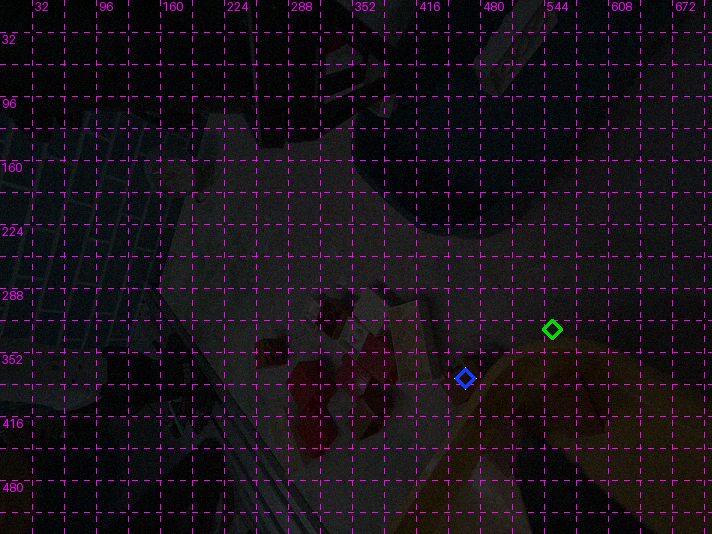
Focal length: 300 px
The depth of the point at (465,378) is 214 millimetres.
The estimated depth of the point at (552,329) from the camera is 212 millimetres.
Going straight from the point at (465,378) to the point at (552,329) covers 71 millimetres.
